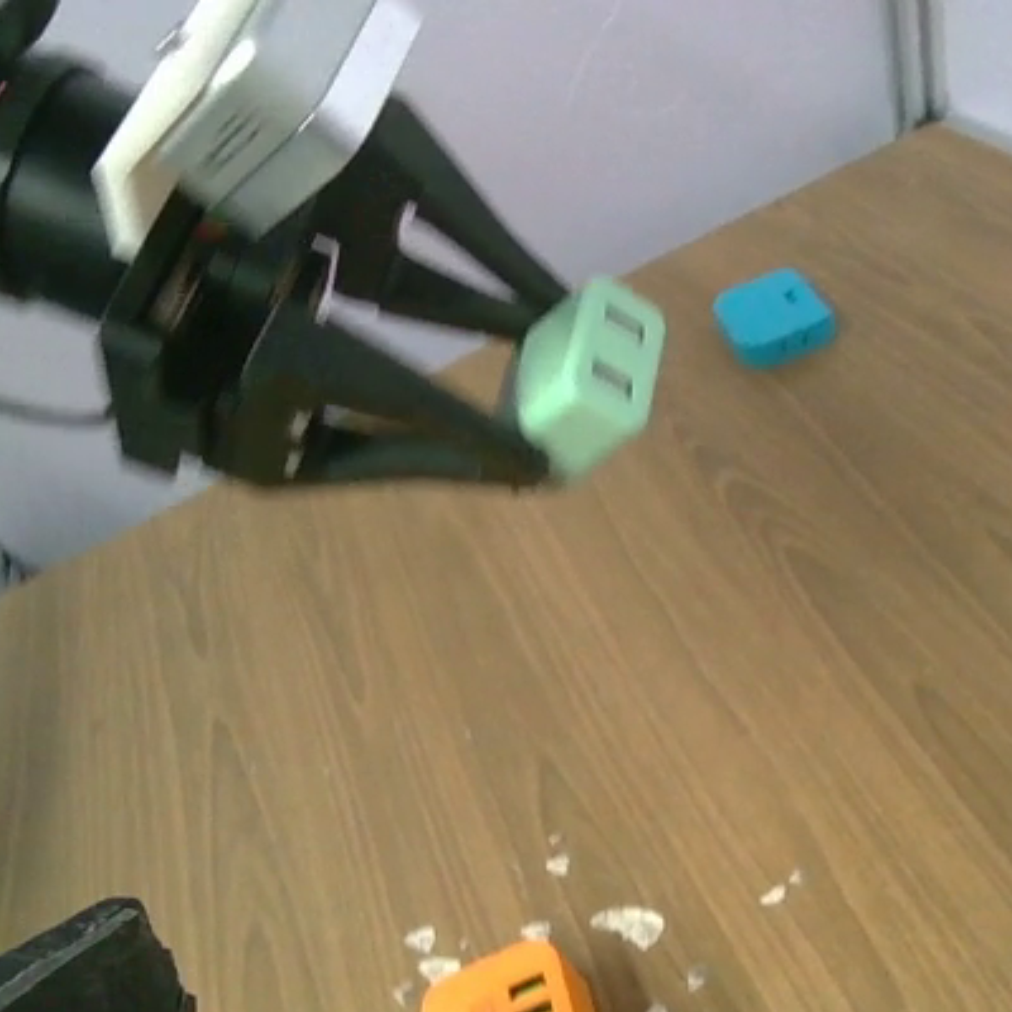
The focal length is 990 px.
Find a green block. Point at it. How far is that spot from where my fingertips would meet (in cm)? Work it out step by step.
Where the fingertips would meet: pixel (641, 951), depth ~ 9.6 cm
Green block: pixel (590, 360), depth ~ 24.5 cm
Ahead = object depth - fingertip depth = 24.5 - 9.6 = 14.9 cm
Right of the fingertips ~ -1.2 cm
Down from the fingertips ~ -9.5 cm
Straight-line distance = sqrt(ahead**2 + right**2 + down**2) = sqrt(14.9**2 + (-1.2)**2 + (-9.5)**2) = 17.7 cm
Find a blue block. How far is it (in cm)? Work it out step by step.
Position in the image: (775, 317)
Edge pixels: (730, 340), (818, 296)
Apparent size = sqrt((818 - 730)**2 + (340 - 296)**2) = 98 px
Physical size ~ 5.5 cm
Depth = focal length * physical size / apparent size = 990 * 5.5 / 98 = 55.6 cm
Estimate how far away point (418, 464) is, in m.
0.26
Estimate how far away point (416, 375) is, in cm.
23.6
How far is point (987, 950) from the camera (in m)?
0.32
